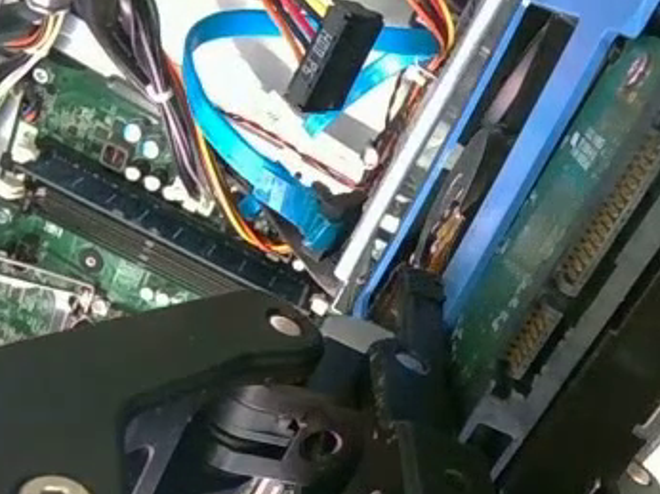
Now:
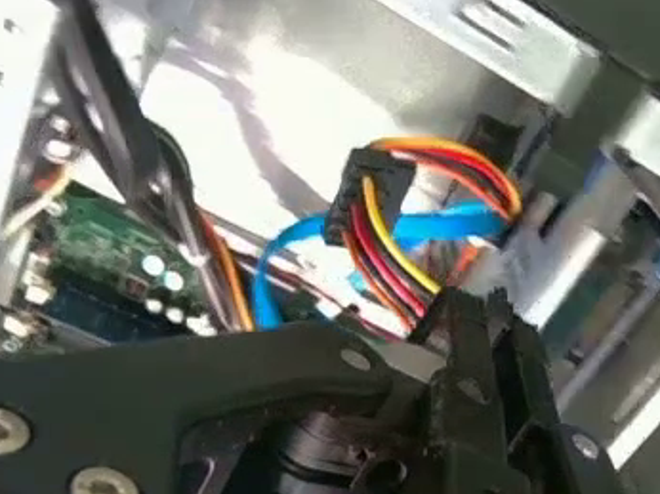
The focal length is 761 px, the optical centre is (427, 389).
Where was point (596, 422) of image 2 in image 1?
hidden
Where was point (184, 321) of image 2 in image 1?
[159, 189]
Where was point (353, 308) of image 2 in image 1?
[308, 155]
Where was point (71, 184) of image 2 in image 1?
[57, 49]
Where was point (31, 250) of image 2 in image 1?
[20, 118]
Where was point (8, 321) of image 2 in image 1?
out of view
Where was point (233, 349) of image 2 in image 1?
on the gripper
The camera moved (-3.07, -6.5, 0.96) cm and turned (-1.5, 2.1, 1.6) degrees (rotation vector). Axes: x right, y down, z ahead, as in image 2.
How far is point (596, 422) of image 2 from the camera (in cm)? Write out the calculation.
In image 1: hidden, so can't triangulate
Estimated depth: about 19.5 cm
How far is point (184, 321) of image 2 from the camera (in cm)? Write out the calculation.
In image 1: (159, 189)
Lens distortion: small
Corrected for the turn = (159, 189) rotated by (1.5, -2.1, -1.6) degrees = (119, 173)
Disparity in y = 173 - 321 = -148 px
Pixels from centre = 173 - 389 = -216 px
Depth = (focal length * move down - pixels from centre * move ahead) / disparity = (761 * (-6.5) - (-216) * 0.96) / (-148) = (-4946.5 - (-207.36)) / (-148) = -4739.14 / (-148) = 32.0 cm
